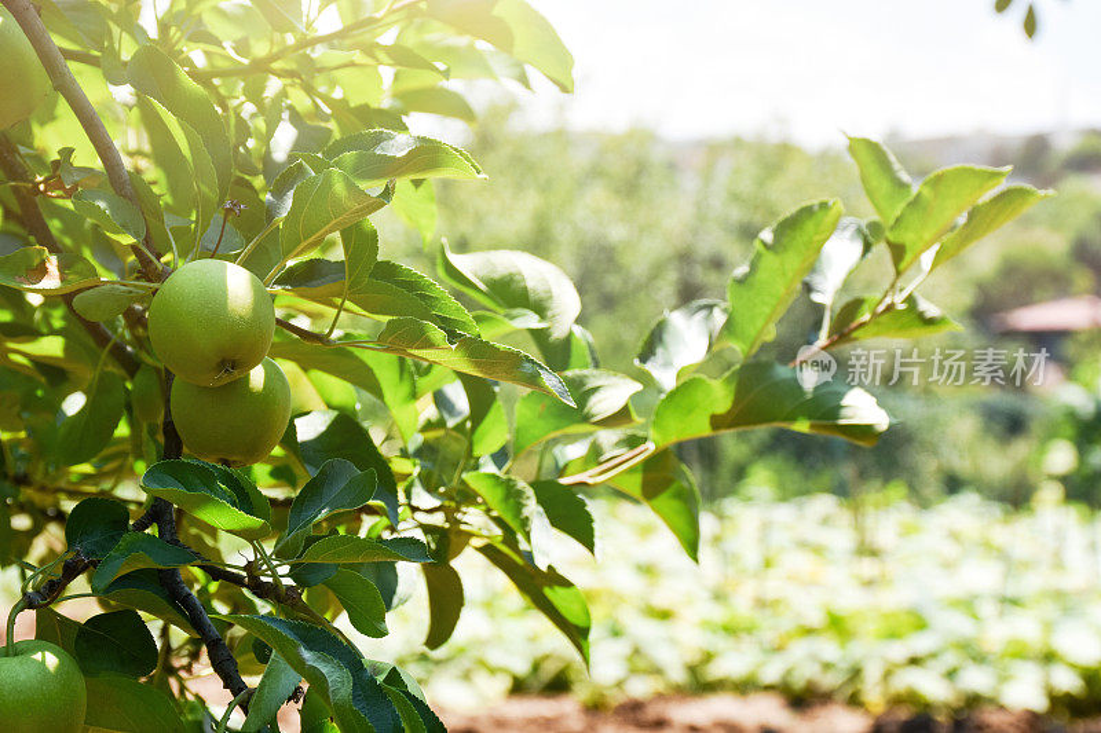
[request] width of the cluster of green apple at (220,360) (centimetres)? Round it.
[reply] My estimate is 6 centimetres.
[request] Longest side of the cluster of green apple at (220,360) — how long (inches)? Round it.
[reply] around 4 inches
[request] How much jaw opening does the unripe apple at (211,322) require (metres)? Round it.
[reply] It measures about 0.05 metres.
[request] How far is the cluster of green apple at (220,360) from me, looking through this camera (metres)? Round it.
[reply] The cluster of green apple at (220,360) sits about 0.63 metres away.
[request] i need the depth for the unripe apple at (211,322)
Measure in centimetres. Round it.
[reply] Somewhere near 62 centimetres.
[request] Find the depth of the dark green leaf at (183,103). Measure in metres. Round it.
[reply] Its depth is about 0.70 metres.
